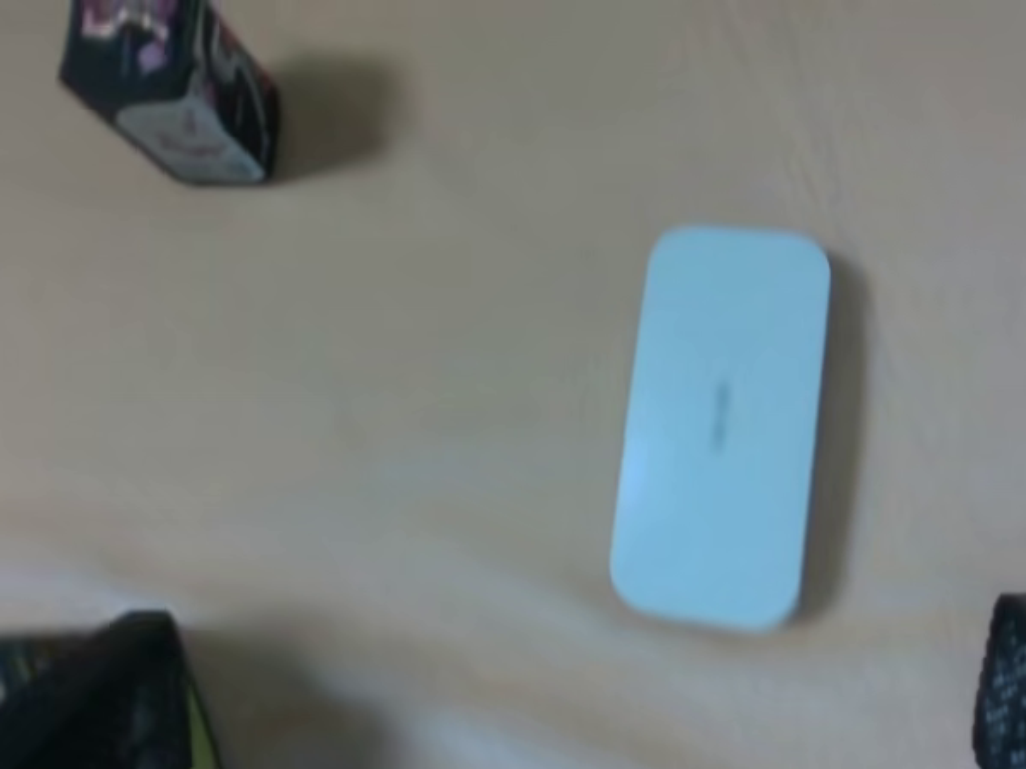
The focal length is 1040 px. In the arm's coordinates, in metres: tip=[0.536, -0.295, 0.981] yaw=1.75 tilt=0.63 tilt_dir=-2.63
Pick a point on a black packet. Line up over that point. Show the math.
Black packet: pixel (167, 88)
Going straight down, the gripper lands at: (698, 634)
Offset right in the picture ~ -0.166 m
Offset up in the picture ~ 0.178 m
Picture right, in the arm's axes = (cos(yaw), sin(yaw)) = (cos(1.75), sin(1.75)) = (-0.178, 0.984)
Picture up, in the arm's axes = (-sin(yaw), cos(yaw)) = (-0.984, -0.178)
Move = offset right * picture right + offset up * picture up = -0.166 * (-0.178, 0.984) + 0.178 * (-0.984, -0.178) = (-0.146, -0.195) m
New position = tip + move = (0.536, -0.295) + (-0.146, -0.195) = (0.390, -0.490) m
Length of the move = sqrt((-0.146)**2 + (-0.195)**2) = 0.244 m
Lined up before moving (within 0.02 m)? 0.244 >= 0.02, so no
